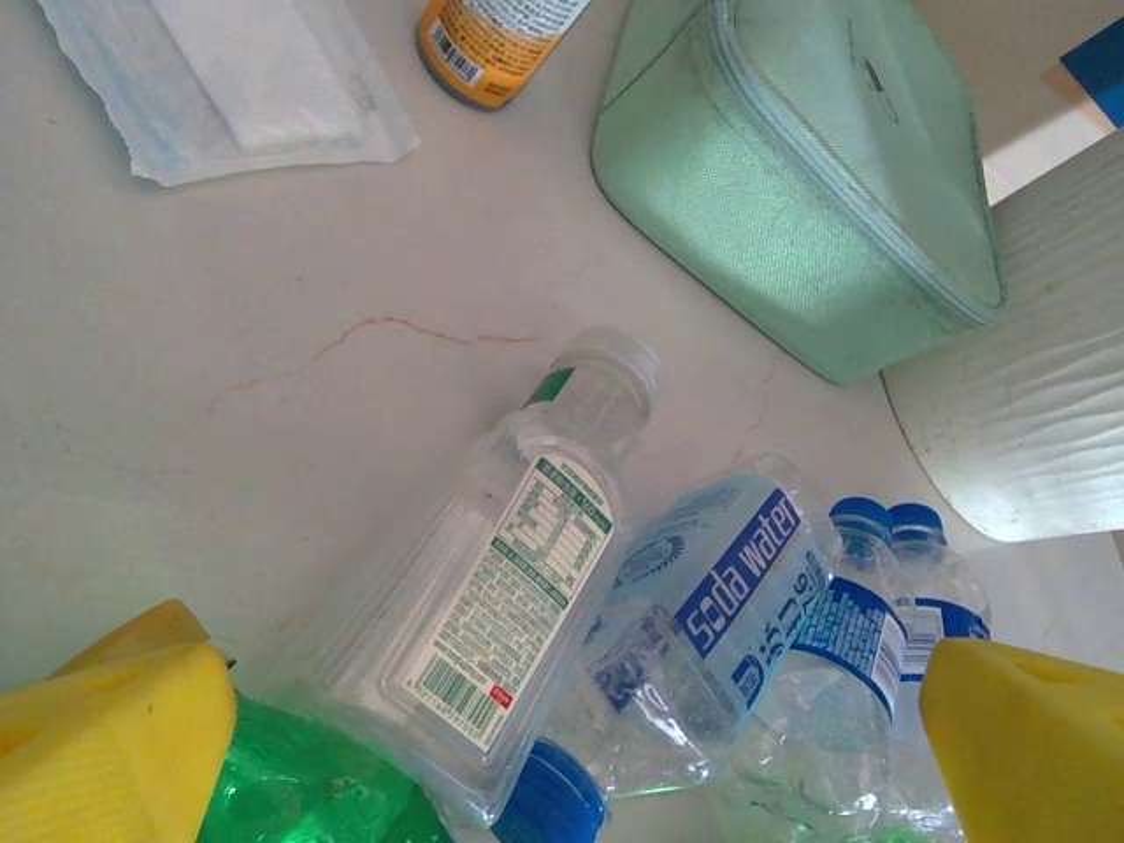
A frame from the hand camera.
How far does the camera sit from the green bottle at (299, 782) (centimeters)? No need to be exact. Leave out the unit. 14
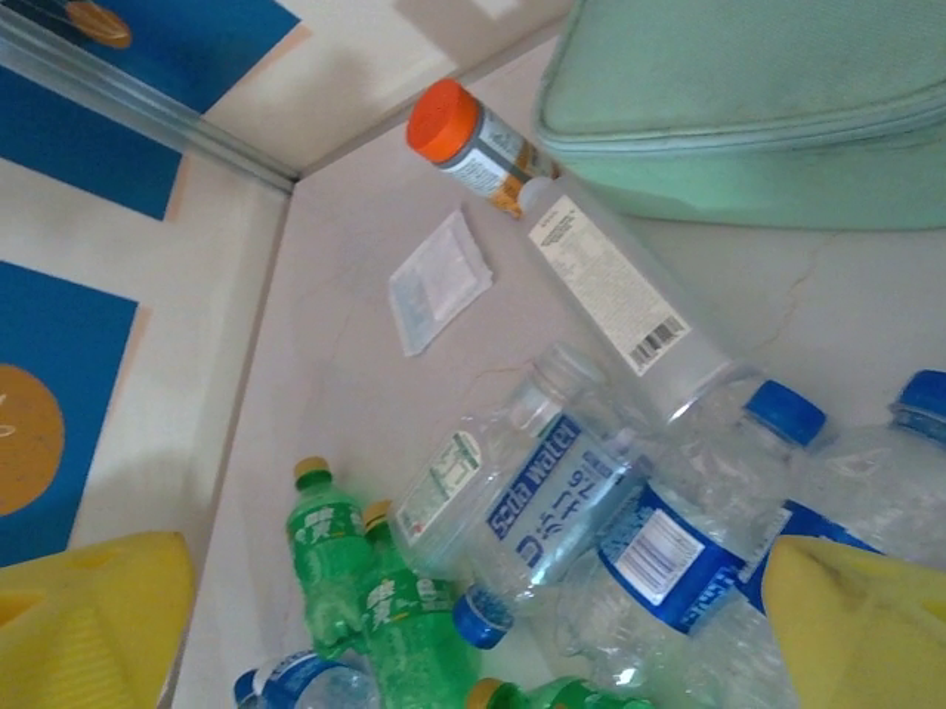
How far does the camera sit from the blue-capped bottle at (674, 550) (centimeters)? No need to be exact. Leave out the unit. 24
